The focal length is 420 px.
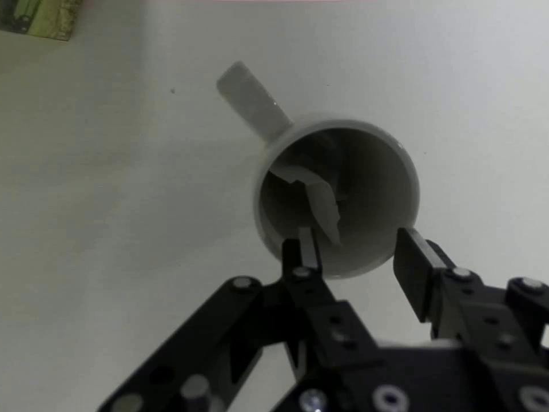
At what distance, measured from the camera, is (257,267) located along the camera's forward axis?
296 millimetres

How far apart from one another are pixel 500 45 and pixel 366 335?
0.766ft

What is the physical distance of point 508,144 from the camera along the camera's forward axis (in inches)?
10.69

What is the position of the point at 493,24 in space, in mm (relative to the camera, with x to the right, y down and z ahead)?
(131, -109, 248)

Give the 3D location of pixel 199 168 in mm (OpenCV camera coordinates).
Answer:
(-48, -24, 271)

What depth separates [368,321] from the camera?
0.314 m

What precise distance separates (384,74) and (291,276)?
6.90 inches

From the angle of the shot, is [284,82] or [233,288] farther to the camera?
[284,82]

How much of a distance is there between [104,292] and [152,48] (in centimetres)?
16.8

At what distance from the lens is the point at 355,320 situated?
0.100 m

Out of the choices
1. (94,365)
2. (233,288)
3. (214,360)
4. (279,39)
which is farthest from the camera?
(94,365)

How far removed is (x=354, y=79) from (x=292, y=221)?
0.106 meters

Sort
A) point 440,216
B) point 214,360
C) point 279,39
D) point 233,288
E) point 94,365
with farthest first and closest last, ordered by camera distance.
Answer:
point 94,365
point 440,216
point 279,39
point 233,288
point 214,360

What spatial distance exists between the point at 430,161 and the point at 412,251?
138 mm

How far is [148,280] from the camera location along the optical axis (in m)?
0.297

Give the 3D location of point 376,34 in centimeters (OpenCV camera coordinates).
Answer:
(6.0, -10.2, 24.8)

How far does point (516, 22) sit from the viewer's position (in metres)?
0.247

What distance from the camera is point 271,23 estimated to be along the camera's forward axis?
9.62 inches

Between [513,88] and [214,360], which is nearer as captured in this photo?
[214,360]

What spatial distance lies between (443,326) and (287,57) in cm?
18.1

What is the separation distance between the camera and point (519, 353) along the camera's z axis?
0.089 m

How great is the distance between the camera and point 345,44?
249mm

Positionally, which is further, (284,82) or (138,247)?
(138,247)
